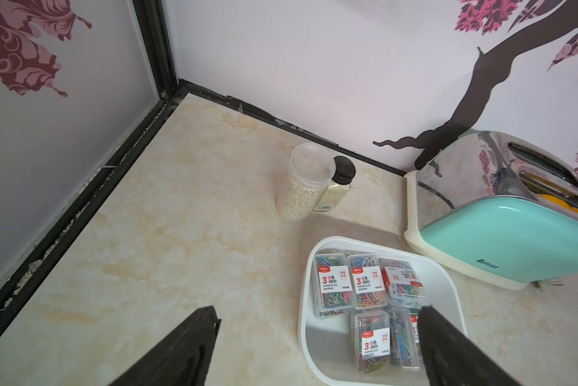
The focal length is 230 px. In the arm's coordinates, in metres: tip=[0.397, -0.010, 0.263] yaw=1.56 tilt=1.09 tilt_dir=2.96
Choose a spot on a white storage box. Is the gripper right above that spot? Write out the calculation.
White storage box: pixel (324, 335)
Going straight down, the gripper lands at: (254, 345)
Error right in the image ≈ 0.095 m
Error up in the image ≈ 0.012 m
Image right, in the arm's axes = (cos(yaw), sin(yaw)) = (cos(1.56), sin(1.56)) = (0.011, 1.000)
Image up, in the arm's axes = (-sin(yaw), cos(yaw)) = (-1.000, 0.011)
Move = error right × image right + error up × image up = 0.095 × (0.011, 1.000) + 0.012 × (-1.000, 0.011) = (-0.011, 0.095) m
Goal = tip + move = (0.397, -0.010) + (-0.011, 0.095) = (0.386, 0.085) m
Length of the move = √((-0.011)² + 0.095²) = 0.096 m
Lined up (within 0.02 m)? 0.096 ≥ 0.02, so no
